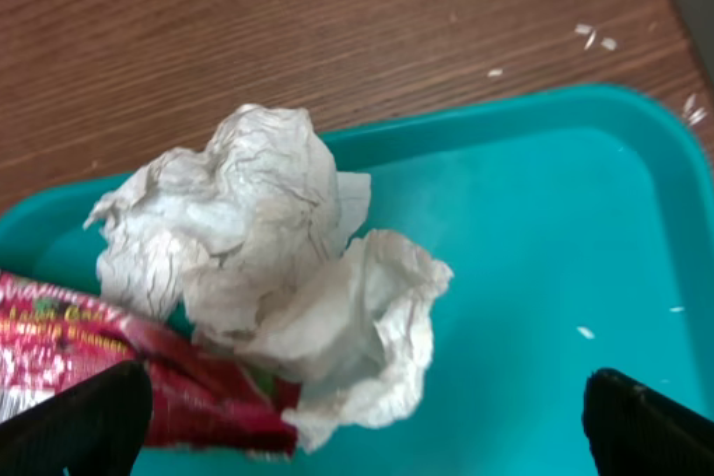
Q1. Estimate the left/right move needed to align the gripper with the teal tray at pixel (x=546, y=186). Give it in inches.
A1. right 3.1

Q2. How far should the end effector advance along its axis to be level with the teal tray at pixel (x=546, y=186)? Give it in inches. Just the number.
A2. 4.5

